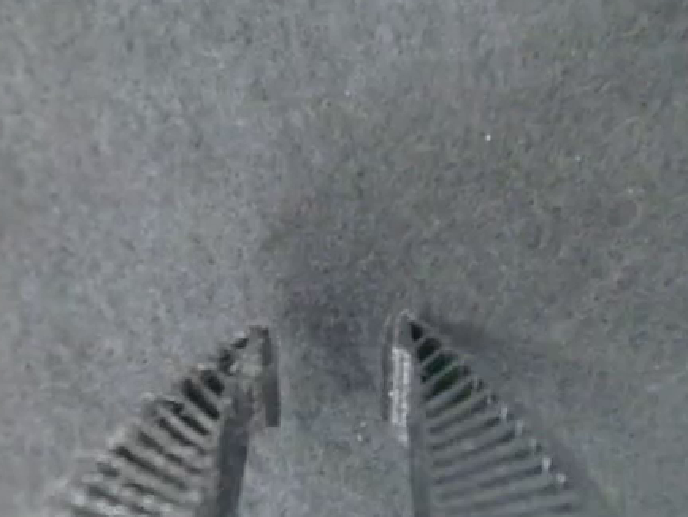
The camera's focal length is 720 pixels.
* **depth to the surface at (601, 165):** 12.3cm
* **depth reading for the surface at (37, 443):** 13.6cm
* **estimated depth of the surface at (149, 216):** 12.7cm
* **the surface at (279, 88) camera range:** 12.2cm
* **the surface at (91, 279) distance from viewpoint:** 12.9cm
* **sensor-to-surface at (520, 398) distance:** 13.1cm
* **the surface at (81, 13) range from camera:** 12.0cm
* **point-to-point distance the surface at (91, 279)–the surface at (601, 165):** 9.2cm
